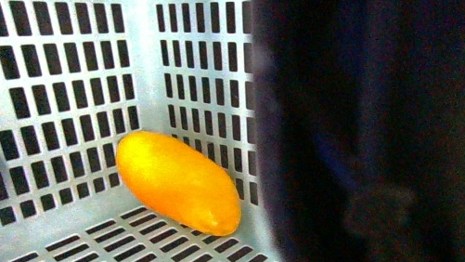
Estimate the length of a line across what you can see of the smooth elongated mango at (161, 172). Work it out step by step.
Physical size ≈ 11.5 cm
Edge pixels: (117, 150), (240, 212)
Size in pixels = √((240 - 117)² + (212 - 150)²) = 138 px
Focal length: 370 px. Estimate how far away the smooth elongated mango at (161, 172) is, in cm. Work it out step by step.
Depth = focal length × physical size / size in pixels = 370 × 11.5 / 138 = 30.8 cm
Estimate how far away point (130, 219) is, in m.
0.312
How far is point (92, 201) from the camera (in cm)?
31.0
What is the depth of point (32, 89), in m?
0.259
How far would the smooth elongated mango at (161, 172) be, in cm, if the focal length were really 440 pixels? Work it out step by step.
Depth = focal length × physical size / size in pixels = 440 × 11.5 / 138 = 36.7 cm
